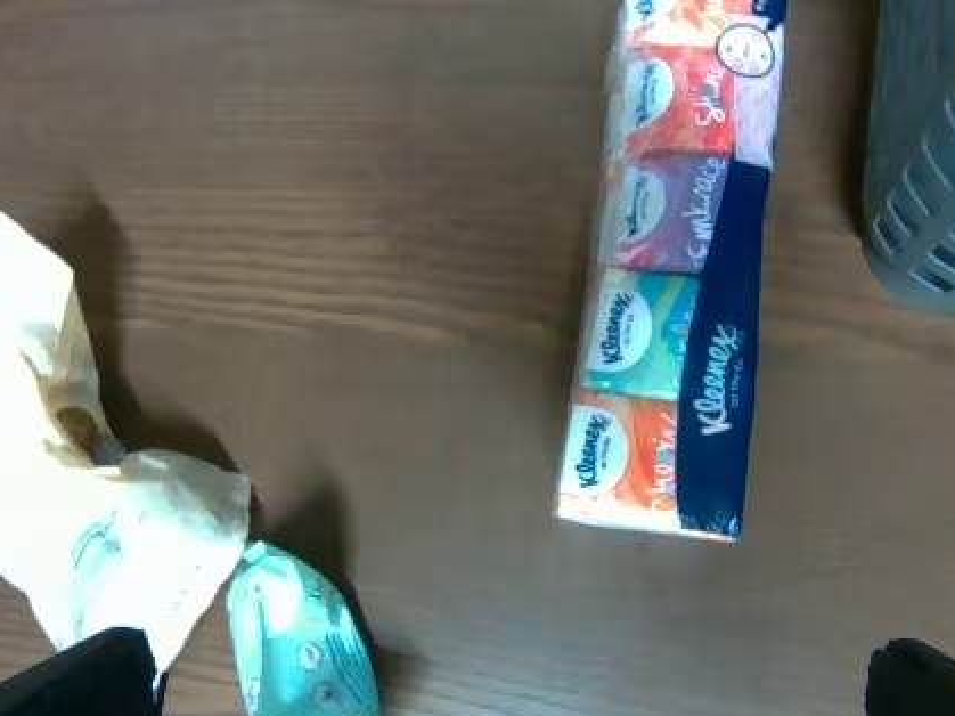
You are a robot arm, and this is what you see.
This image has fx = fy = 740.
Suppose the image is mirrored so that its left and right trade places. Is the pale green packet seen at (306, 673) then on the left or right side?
right
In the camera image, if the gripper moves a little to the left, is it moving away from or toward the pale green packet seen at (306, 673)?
toward
